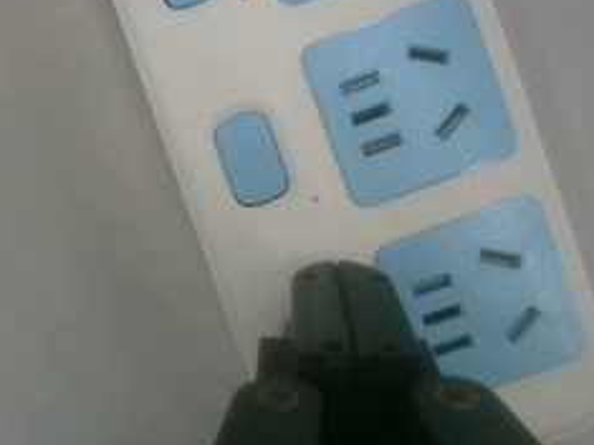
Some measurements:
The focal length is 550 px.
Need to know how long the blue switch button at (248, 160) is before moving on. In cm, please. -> 2 cm
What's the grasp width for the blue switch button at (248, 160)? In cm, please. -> 1 cm
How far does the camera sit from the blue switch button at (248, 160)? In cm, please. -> 11 cm
